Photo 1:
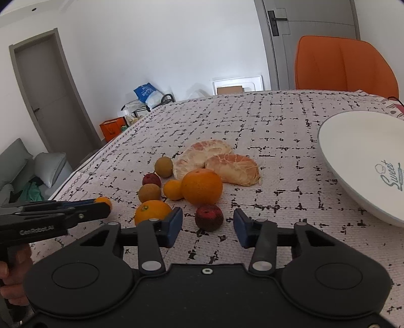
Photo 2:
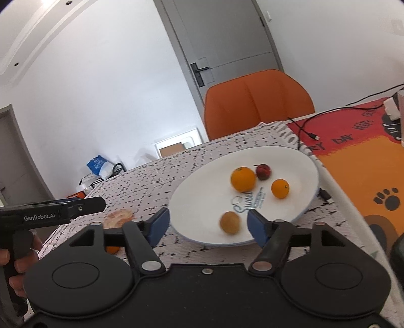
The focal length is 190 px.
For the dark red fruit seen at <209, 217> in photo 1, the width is 0.026 metres.
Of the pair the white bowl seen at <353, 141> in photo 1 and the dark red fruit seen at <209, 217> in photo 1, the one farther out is the white bowl.
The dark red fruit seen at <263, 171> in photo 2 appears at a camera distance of 0.278 metres.
